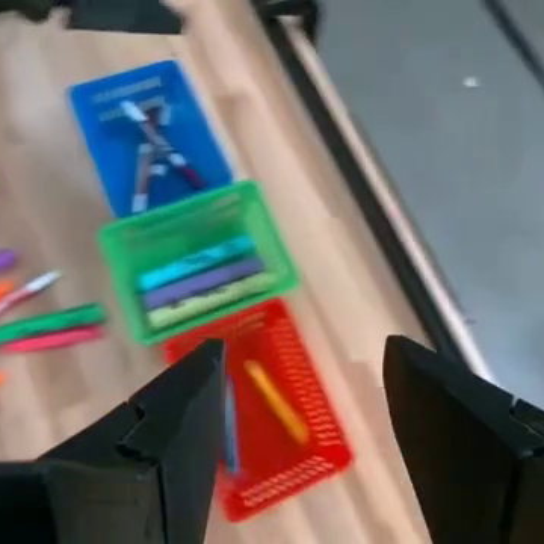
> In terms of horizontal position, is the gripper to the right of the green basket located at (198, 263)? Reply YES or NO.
YES
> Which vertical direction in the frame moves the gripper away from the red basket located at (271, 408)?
up
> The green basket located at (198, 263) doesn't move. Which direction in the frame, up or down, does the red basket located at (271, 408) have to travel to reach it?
up
